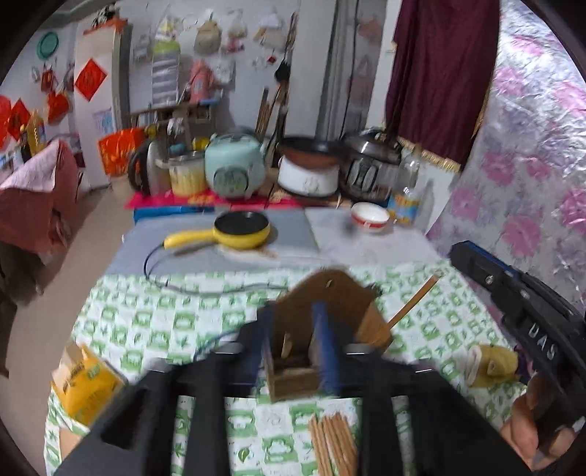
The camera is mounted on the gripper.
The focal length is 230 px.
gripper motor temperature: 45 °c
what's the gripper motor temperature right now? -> 45 °c
What's the length of the vector from the green-checked tablecloth at (154, 322) to the wooden utensil holder at (293, 377) in m? No need to be exact. -> 0.29 metres.
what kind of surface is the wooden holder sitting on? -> it's on a table covered with a green and white patterned tablecloth.
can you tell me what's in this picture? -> a cluttered home kitchen area with a wooden holder on a patterned table, a small yellow pan, and pots and a kettle further back, with dark gripper parts in the foreground.
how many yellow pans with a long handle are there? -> just one
Depth check: is the wooden utensil holder at (293, 377) in front of the red-rimmed bowl at (370, 216) from the camera's point of view? -> Yes.
Under 0.3 metres from the camera, the yellow electric pan at (242, 231)? -> No.
I'd like the distance from the camera to the green-checked tablecloth at (154, 322). In m, please. No need to be exact. -> 0.35 metres.
